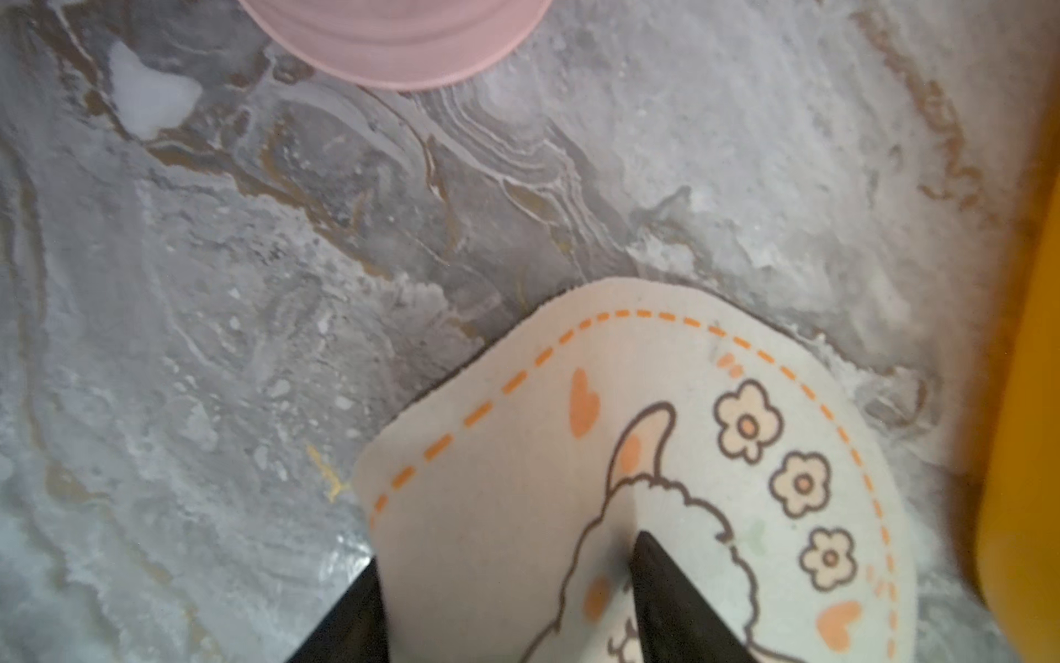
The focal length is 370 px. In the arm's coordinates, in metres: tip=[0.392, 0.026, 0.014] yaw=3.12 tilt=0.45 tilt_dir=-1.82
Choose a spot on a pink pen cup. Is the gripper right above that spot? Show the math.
Pink pen cup: pixel (396, 41)
Going straight down, the gripper lands at: (522, 542)
Error right in the image ~ -0.029 m
Error up in the image ~ 0.115 m
Image right, in the arm's axes = (cos(yaw), sin(yaw)) = (cos(3.12), sin(3.12)) = (-1.000, 0.022)
Image up, in the arm's axes = (-sin(yaw), cos(yaw)) = (-0.022, -1.000)
Move = error right * image right + error up * image up = -0.029 * (-1.000, 0.022) + 0.115 * (-0.022, -1.000) = (0.026, -0.116) m
New position = tip + move = (0.392, 0.026) + (0.026, -0.116) = (0.418, -0.090) m
Length of the move = sqrt(0.026**2 + (-0.116)**2) = 0.119 m
Lined up (within 0.02 m)? 0.119 >= 0.02, so no
